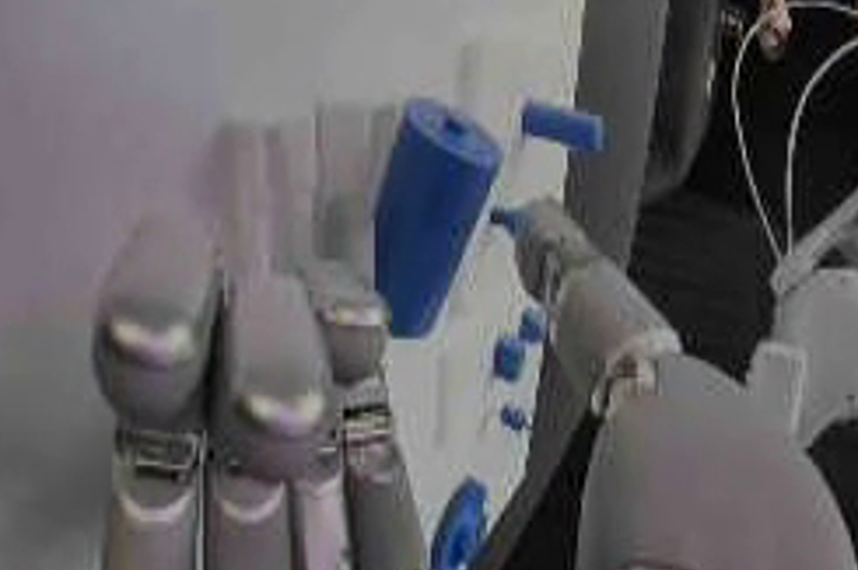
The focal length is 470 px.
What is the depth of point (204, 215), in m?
0.115
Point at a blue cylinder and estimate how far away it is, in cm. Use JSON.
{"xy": [439, 215], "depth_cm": 14.1}
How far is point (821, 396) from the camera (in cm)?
24.7
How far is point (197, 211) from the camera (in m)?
0.113
